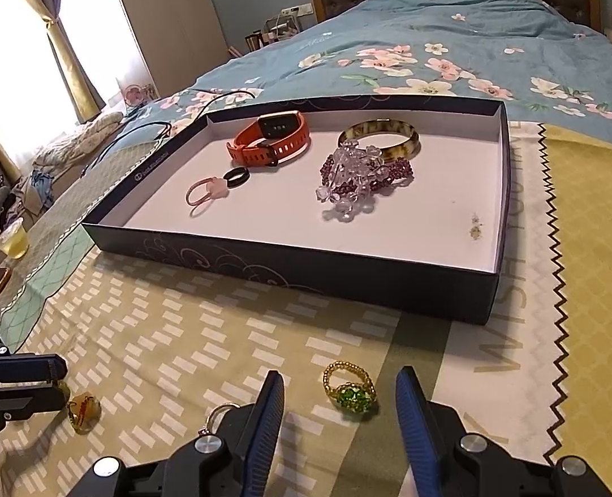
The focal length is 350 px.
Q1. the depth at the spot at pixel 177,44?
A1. 2217 millimetres.

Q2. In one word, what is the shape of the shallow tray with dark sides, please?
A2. Rectangular

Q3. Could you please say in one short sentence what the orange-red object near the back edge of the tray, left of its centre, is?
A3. It is a wristwatch or fitness band with an orange-red strap.

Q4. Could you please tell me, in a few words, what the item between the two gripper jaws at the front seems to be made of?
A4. Small gold and green beads

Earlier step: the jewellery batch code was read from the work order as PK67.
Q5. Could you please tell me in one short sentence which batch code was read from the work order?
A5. The batch code read from the work order was PK67.

